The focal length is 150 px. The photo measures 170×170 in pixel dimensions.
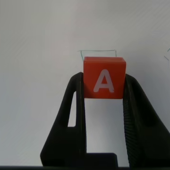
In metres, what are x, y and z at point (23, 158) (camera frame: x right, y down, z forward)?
(-0.103, 0.123, 0.256)

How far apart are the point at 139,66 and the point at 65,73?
0.105 meters

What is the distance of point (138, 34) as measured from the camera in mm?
203

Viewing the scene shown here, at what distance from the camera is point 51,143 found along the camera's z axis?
0.234 feet

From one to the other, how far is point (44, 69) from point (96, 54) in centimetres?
7.8

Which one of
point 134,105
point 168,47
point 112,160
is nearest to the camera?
point 112,160

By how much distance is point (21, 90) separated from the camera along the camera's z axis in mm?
232

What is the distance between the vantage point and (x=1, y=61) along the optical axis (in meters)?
0.225

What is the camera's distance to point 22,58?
0.728 feet

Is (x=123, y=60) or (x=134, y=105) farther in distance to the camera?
(x=123, y=60)

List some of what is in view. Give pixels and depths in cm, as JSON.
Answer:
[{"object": "block", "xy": [104, 77], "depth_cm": 10.9}]

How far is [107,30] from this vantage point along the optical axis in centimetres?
20.5

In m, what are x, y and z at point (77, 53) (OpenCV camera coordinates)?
(-0.011, -0.044, 0.215)

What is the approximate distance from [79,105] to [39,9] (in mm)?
172

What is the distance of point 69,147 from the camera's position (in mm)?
69

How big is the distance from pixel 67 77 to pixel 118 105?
8.5 centimetres

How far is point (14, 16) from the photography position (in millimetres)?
211

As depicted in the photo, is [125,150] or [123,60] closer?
[123,60]
